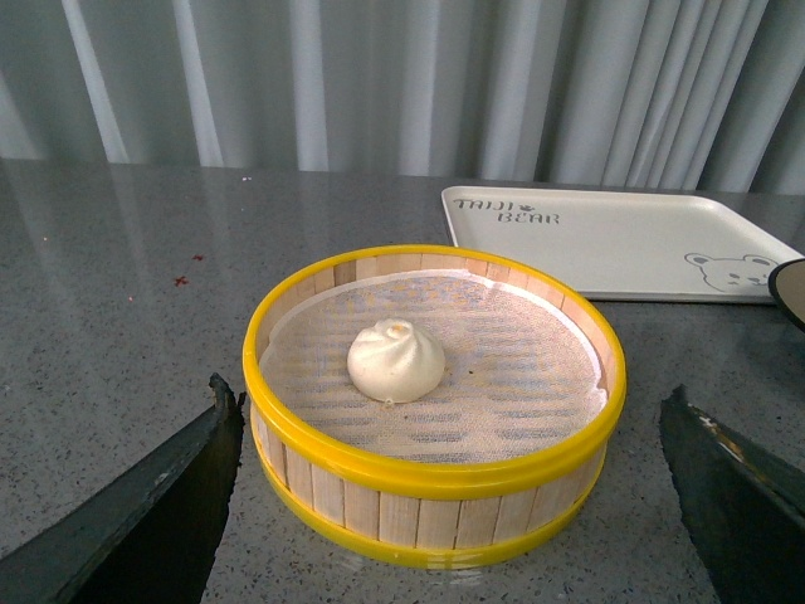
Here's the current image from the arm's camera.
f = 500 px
Horizontally in the frame, is the hand to the right or left of the bun?
right

Would the fingertips end up beyond the bun if the gripper moved forward exactly 10 in? Return a boolean.
true

Where is the basket at pixel (x=428, y=481) vertically in the frame compared to the bun, up or down?
down

